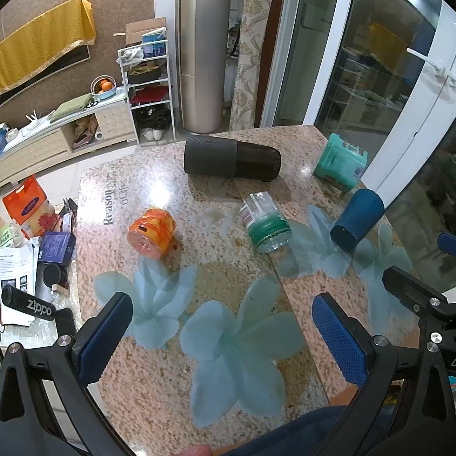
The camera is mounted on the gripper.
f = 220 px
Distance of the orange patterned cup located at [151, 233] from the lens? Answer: Approximately 28.1 cm.
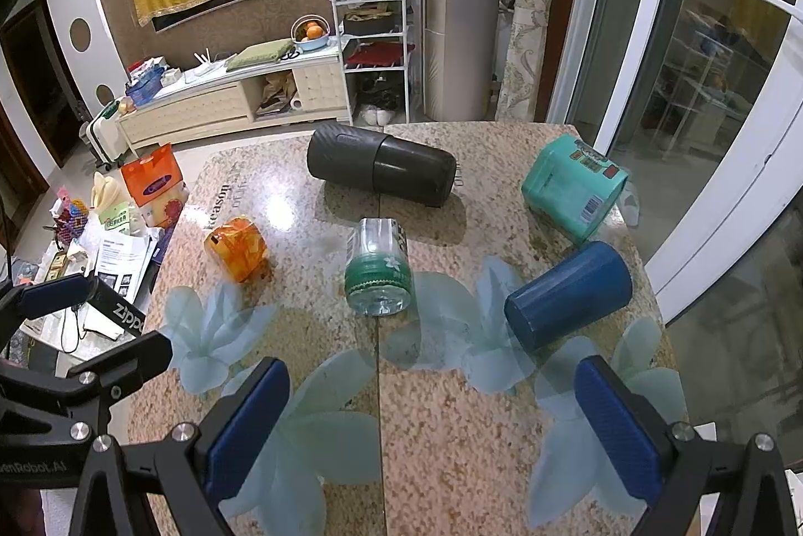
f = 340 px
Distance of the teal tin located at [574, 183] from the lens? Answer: Approximately 32.9 cm.
